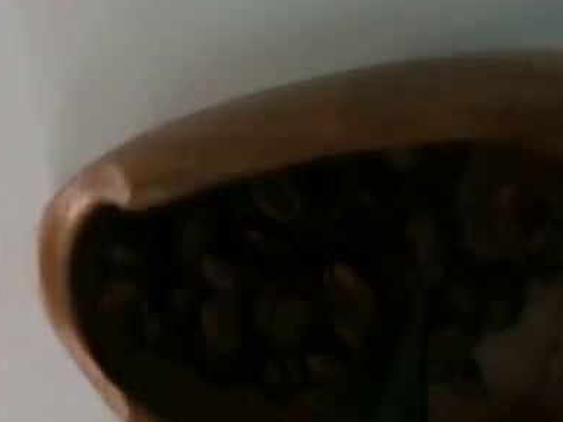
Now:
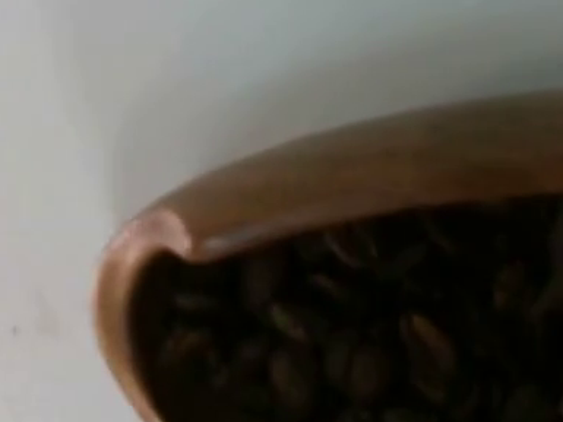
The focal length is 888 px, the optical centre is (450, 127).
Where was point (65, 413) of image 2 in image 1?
[37, 369]
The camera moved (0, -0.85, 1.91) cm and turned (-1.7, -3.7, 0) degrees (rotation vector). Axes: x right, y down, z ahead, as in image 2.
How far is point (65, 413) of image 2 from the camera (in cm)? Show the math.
Same point in image 1: (37, 369)
Lens distortion: too large to triangulate
Estimated depth ≈ 14.5 cm
